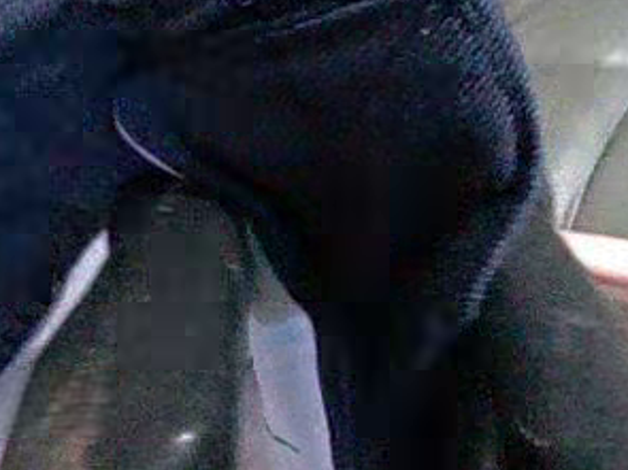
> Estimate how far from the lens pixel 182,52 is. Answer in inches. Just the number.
3.1
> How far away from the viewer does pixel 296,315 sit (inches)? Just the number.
3.3
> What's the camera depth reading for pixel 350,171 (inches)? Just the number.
2.9
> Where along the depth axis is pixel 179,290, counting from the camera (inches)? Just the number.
2.8
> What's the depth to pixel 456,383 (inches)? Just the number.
2.6
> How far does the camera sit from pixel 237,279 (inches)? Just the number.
2.9
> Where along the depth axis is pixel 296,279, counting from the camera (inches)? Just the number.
3.3
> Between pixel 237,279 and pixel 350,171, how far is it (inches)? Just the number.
0.5
